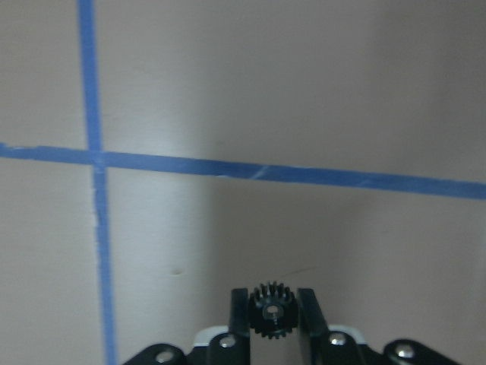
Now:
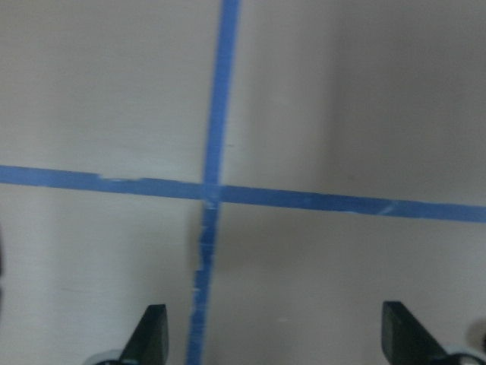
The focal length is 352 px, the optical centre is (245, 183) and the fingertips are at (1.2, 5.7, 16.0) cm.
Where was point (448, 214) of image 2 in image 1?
[320, 179]
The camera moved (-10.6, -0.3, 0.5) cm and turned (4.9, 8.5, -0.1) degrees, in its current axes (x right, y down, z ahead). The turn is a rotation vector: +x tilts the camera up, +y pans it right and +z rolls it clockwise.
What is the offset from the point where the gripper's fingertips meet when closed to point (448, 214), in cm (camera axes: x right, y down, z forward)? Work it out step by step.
Match in image 1: (320, 179)
Lens distortion: small
Without the rotation = (320, 179) rotated by (-4.9, -8.5, 0.1) degrees = (267, 209)
Shift in x = 267 - 448 = -181 px
Pixels from centre = 267 - 245 = 22 px
Depth = (focal length * move right - pixels from centre * move ahead) / shift = (352 * (-10.6) - 22 * 0.5) / (-181) = (-3731.2 - 11) / (-181) = -3742.2 / (-181) = 20.7 cm
Right of the camera = (x - centre x) * depth / focal length = (448 - 245) * 20.7 / 352 = 11.9 cm
Down from the camera = (y - centre y) * depth / focal length = (214 - 183) * 20.7 / 352 = 1.8 cm
Offset = (right, down, depth) - fingertips = (11.9, 1.8, 20.7) - (1.2, 5.7, 16.0) = (10.7, -3.9, 4.7) cm
Would closing now pinch that exact spot? no
